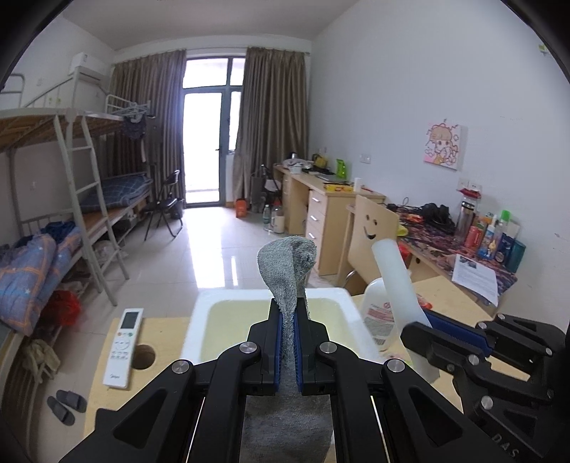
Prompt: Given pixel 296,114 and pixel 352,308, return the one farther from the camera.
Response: Pixel 296,114 is more distant.

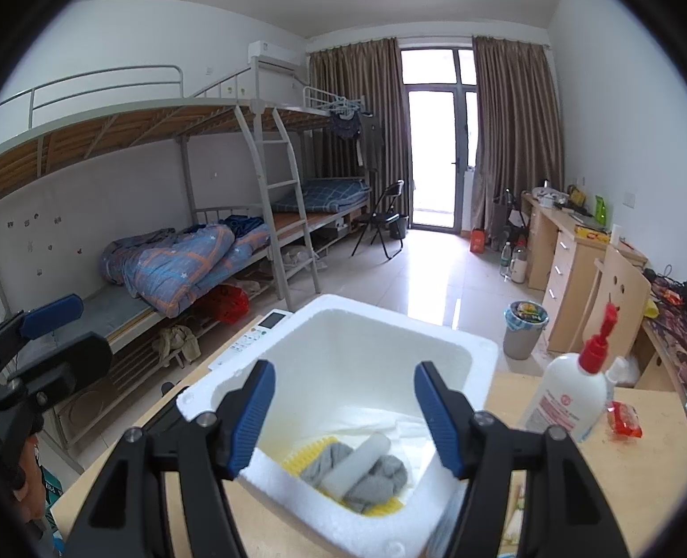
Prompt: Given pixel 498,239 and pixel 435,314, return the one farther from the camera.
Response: Pixel 498,239 is more distant.

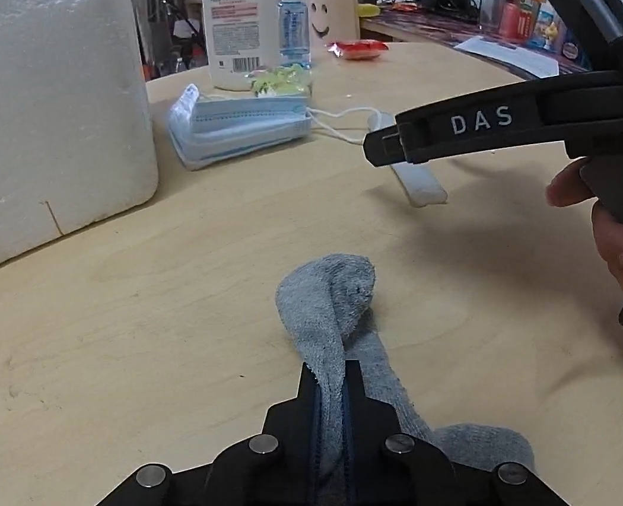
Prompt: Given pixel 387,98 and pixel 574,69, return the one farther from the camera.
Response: Pixel 574,69 is more distant.

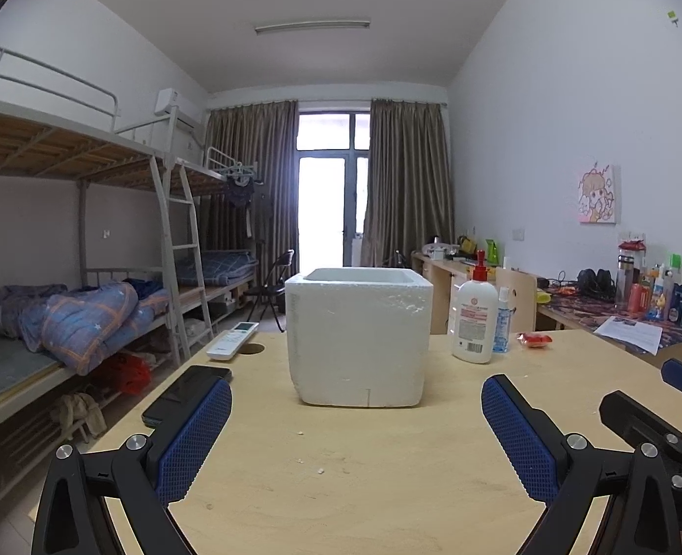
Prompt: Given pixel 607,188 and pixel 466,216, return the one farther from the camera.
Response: Pixel 466,216 is more distant.

